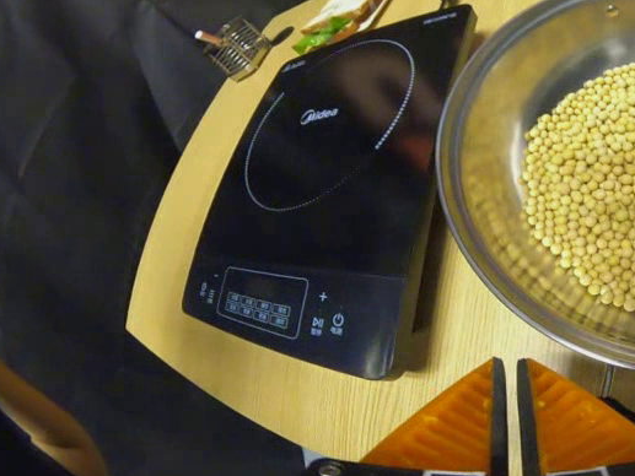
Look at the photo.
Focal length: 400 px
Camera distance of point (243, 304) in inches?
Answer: 11.3
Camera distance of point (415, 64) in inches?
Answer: 10.5
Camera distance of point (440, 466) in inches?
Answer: 3.1
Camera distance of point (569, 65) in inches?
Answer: 7.4
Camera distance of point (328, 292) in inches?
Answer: 9.3
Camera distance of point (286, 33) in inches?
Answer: 24.5
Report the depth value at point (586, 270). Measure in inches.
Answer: 6.4
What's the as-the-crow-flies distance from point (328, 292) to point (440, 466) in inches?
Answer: 6.3
